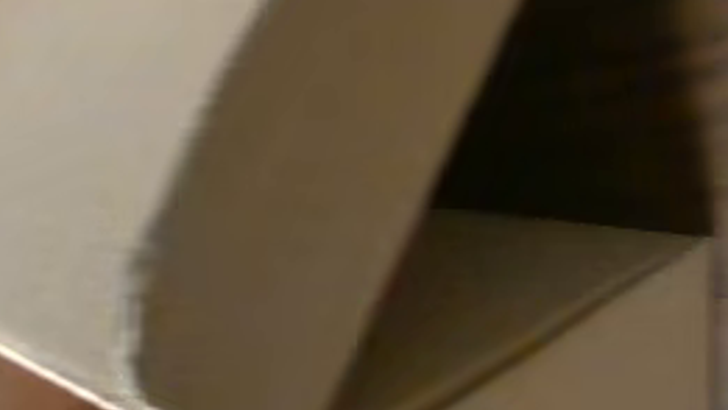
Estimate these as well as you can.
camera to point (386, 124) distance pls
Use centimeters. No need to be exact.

around 10 centimeters

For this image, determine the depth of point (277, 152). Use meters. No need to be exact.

around 0.09 meters

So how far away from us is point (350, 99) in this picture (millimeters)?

around 100 millimeters

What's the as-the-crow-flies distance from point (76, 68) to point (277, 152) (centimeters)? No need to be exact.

around 9 centimeters

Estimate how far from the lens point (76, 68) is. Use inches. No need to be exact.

around 7 inches

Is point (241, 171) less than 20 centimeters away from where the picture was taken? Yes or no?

yes

